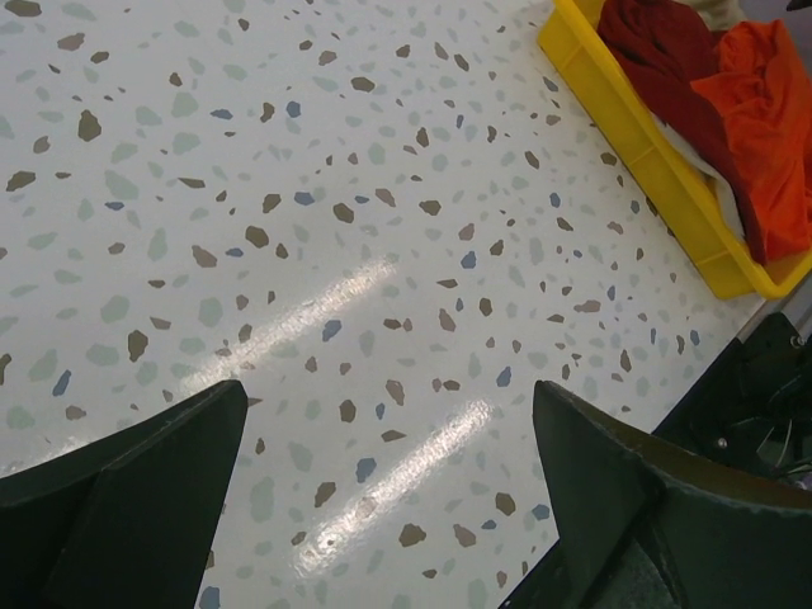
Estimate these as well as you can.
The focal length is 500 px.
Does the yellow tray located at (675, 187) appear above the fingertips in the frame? yes
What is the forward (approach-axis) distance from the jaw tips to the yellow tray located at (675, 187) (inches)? 12.9 in
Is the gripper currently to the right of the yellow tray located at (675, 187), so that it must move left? no
